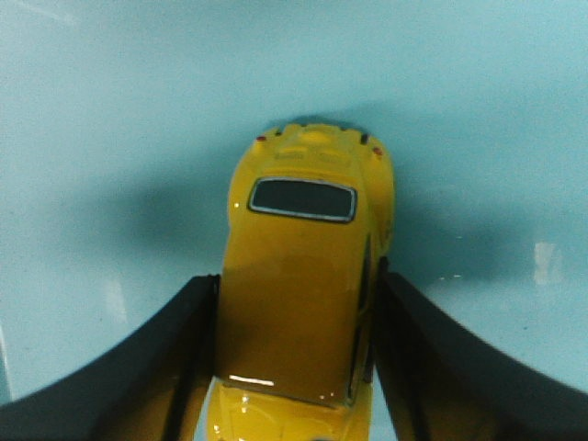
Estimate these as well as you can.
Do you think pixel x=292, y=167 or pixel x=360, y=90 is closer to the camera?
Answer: pixel x=292, y=167
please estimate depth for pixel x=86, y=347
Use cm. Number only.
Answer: 16.0
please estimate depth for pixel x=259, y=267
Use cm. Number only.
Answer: 10.8
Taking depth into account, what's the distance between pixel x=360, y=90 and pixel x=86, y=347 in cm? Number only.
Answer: 12.9
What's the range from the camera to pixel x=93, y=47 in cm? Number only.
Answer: 14.7
